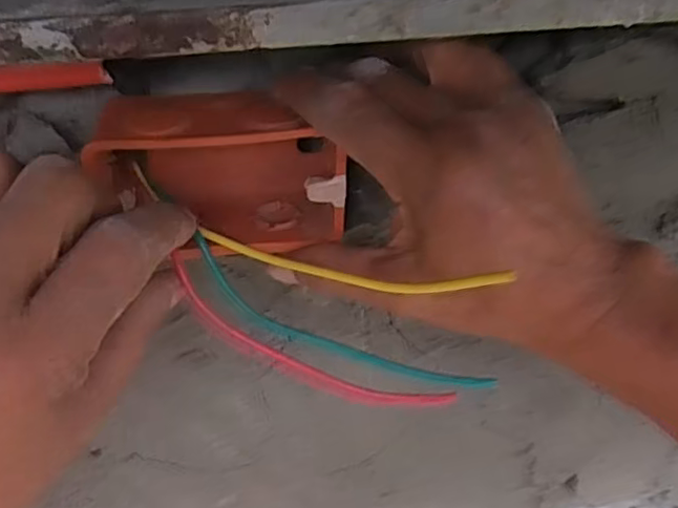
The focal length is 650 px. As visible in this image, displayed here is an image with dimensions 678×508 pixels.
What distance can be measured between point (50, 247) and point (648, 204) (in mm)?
284

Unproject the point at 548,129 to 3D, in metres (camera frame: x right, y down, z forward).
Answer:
(0.085, -0.051, 0.263)

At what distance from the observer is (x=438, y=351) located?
0.375 m

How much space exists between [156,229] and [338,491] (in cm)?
27.6

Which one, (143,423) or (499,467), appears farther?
(499,467)

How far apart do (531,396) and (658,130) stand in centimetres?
17.2

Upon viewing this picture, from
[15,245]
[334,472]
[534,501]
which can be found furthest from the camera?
[534,501]

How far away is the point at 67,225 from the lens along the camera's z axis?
7.86 inches

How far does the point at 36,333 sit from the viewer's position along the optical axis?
0.186 meters

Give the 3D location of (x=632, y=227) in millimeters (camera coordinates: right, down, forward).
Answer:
(155, -14, 347)

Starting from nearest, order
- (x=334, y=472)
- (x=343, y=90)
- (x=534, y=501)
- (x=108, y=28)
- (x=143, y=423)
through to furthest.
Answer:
(x=108, y=28)
(x=343, y=90)
(x=143, y=423)
(x=334, y=472)
(x=534, y=501)

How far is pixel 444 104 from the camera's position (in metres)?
0.247

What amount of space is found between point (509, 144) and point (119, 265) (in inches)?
5.76

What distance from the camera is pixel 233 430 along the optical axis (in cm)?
36.6

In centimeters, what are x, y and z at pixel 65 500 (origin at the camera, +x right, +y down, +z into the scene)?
(-15.6, 14.0, 37.6)

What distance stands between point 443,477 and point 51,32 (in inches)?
13.79

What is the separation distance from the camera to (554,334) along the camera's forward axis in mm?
257

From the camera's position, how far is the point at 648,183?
0.331 meters

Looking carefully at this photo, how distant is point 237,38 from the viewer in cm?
22.5

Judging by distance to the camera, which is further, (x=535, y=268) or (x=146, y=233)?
(x=535, y=268)

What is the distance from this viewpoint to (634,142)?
318mm

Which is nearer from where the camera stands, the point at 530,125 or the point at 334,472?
the point at 530,125

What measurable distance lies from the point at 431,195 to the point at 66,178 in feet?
0.407
